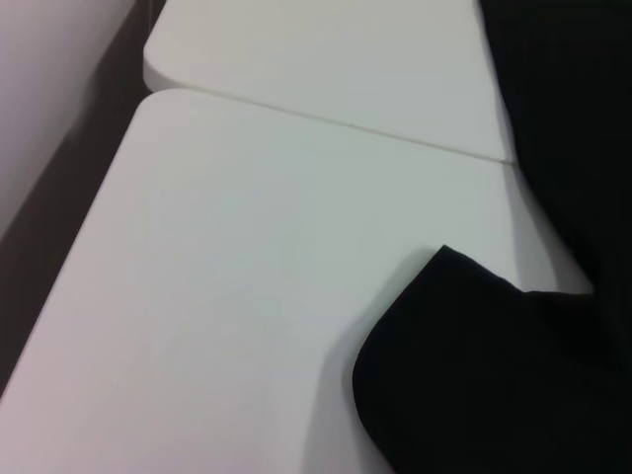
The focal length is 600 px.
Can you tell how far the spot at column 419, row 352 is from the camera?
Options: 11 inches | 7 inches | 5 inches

11 inches

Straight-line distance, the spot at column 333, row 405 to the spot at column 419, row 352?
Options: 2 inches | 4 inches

2 inches

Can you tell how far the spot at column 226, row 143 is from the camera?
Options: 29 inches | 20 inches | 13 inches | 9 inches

13 inches

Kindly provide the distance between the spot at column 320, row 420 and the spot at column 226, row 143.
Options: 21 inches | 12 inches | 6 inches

6 inches

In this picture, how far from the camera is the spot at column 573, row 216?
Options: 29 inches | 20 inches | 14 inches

14 inches

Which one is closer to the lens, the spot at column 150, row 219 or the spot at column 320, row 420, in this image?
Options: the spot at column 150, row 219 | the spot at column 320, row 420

the spot at column 320, row 420

